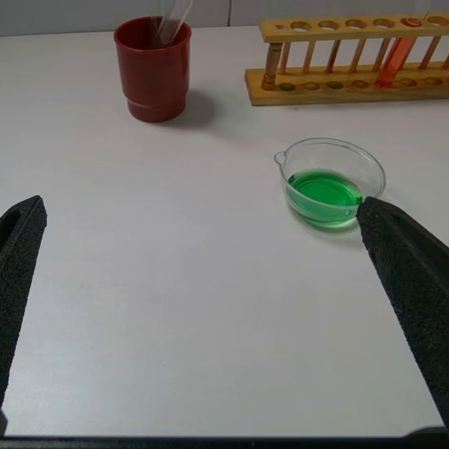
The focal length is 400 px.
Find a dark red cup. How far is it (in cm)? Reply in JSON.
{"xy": [154, 67], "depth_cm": 41.1}
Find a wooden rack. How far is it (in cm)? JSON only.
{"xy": [329, 83], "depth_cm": 49.0}
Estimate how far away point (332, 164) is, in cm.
40.9
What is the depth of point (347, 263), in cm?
33.3
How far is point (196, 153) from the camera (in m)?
0.428
